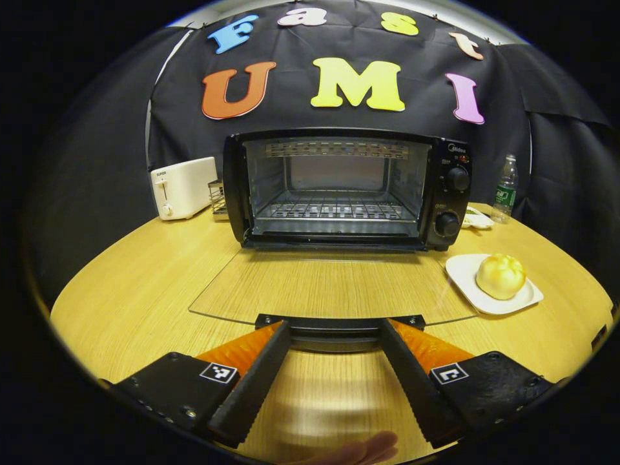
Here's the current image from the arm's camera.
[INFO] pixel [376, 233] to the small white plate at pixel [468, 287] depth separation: 3.4 inches
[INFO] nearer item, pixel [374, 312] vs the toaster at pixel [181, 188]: pixel [374, 312]
